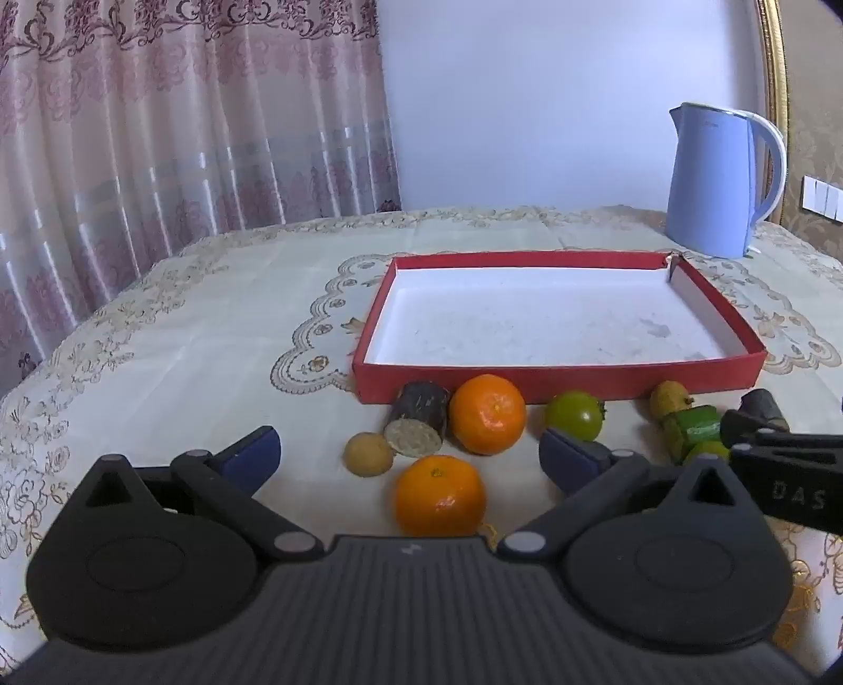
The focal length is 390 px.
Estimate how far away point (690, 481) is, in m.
0.07
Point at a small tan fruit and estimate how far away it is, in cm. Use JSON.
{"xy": [369, 454], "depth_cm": 20.1}
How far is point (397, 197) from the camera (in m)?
1.39
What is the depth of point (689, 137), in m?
0.42
